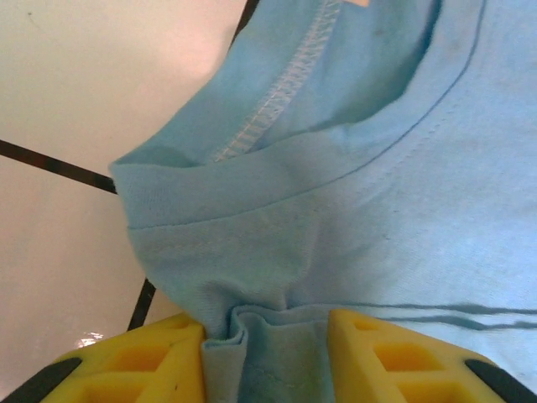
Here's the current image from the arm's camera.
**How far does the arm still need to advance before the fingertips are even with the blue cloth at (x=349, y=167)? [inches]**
0.9

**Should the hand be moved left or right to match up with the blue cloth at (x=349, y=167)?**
right

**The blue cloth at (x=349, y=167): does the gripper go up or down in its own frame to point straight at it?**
up

